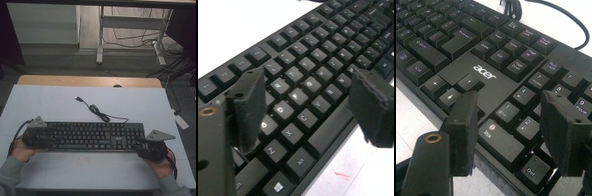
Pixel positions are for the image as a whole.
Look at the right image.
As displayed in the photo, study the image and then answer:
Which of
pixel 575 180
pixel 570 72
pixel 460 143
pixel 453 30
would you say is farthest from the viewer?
pixel 453 30

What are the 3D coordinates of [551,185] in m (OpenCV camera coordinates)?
(0.033, 0.051, 0.111)

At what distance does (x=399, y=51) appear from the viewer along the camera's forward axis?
0.592 ft

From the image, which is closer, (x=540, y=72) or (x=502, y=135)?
(x=502, y=135)

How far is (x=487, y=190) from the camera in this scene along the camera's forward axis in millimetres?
127

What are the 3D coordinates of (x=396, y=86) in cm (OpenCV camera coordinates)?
(-9.1, -1.1, 17.9)

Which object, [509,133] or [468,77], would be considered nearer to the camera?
[509,133]

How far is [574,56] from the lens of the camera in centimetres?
17.1

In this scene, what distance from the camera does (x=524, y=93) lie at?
0.14 m

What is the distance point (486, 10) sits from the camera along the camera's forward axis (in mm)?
209

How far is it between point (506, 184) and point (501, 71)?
0.09m

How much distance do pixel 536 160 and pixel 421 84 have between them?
10.9 centimetres

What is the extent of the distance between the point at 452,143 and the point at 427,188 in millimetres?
25

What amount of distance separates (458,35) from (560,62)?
9.9 centimetres

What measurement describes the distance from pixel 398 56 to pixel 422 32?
0.117 ft

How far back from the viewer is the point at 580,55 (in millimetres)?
171

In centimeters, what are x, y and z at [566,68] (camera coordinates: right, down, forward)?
(6.1, -2.5, 16.2)

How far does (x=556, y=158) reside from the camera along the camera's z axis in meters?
0.08

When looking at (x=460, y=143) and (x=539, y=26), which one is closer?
(x=460, y=143)

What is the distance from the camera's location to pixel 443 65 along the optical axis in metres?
0.17

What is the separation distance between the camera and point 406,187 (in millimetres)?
49

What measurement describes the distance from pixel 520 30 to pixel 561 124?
13.6 cm

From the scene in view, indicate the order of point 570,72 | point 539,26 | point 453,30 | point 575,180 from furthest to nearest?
point 539,26 > point 453,30 > point 570,72 > point 575,180
